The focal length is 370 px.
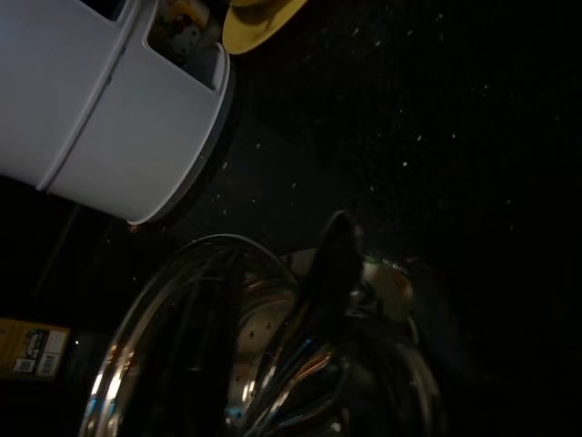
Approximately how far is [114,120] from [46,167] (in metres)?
0.078

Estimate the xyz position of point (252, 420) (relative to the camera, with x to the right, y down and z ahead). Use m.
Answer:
(-0.011, 0.057, 0.102)

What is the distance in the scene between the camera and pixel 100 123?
321 mm

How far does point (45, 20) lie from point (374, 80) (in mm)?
251

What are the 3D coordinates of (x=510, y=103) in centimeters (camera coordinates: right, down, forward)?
(9.1, -4.6, 15.3)

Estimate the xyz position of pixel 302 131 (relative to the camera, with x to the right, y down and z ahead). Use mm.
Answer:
(8, -59, 265)

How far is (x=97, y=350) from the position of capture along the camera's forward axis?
15.95 inches

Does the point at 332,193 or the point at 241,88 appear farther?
the point at 241,88

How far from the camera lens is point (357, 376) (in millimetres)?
95

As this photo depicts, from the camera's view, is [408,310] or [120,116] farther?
[120,116]

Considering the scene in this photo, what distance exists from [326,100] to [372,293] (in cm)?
18.4

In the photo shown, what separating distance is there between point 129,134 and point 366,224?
0.814ft

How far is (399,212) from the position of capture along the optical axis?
0.572 feet

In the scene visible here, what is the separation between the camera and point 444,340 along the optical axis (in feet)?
0.331

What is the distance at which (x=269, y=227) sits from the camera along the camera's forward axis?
0.251 m

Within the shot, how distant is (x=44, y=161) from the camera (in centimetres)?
33.0

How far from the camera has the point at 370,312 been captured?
0.331ft

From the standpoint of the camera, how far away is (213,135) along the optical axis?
368 mm

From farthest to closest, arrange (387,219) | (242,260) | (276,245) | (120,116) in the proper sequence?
(120,116) > (276,245) > (387,219) > (242,260)

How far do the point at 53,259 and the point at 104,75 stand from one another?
348mm

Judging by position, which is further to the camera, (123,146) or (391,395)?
(123,146)

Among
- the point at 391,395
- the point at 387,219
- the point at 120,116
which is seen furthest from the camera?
the point at 120,116

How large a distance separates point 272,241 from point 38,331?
0.402 meters
